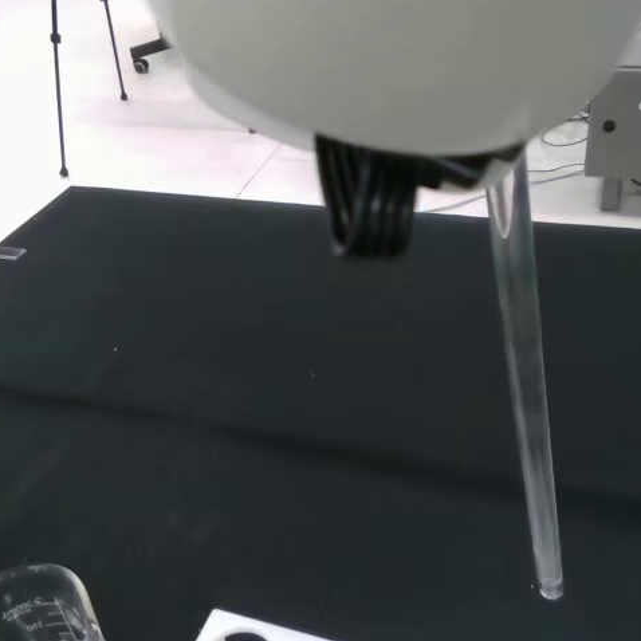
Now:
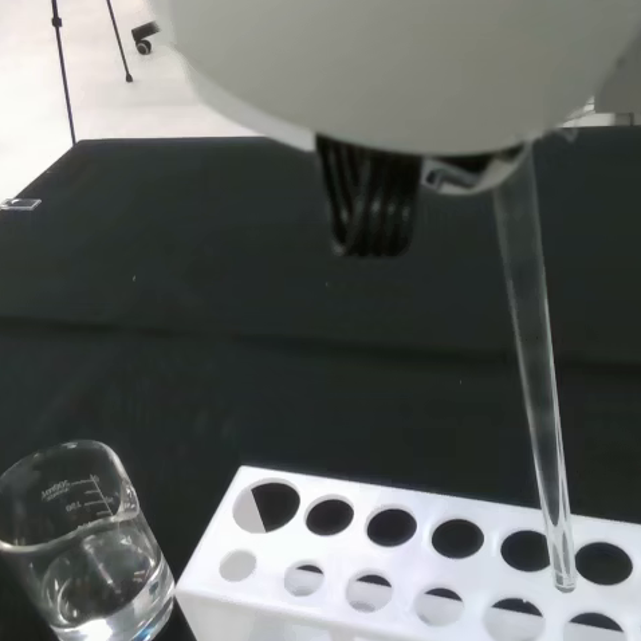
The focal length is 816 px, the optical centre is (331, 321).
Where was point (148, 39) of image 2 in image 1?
[146, 58]
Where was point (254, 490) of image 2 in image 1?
[226, 637]
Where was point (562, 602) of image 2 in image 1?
out of view
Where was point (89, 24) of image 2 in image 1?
[87, 39]
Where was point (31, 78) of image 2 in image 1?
[25, 89]
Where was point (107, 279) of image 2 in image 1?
[88, 346]
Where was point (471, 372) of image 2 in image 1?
[456, 488]
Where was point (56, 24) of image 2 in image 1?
[55, 41]
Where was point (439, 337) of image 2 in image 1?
[425, 445]
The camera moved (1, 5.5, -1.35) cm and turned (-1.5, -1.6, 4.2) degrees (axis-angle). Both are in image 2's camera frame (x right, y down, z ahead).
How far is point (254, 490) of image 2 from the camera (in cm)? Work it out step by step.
Match in image 1: (226, 637)
Lens distortion: small
Corrected for the turn = (226, 637) rotated by (1.5, 1.6, -4.2) degrees = (272, 618)
Parallax in y = 618 - 490 = 128 px
Pixels from centre = 618 - 321 = 297 px
Depth = (focal length * move down - pixels from centre * move ahead) / parallax = (816 * 5.5 - 297 * (-1.35)) / 128 = (4488 - (-400.95)) / 128 = 4888.95 / 128 = 38.2 cm
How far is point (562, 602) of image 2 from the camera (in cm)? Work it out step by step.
Match in image 1: out of view, so can't triangulate
Depth by eye: about 31.3 cm
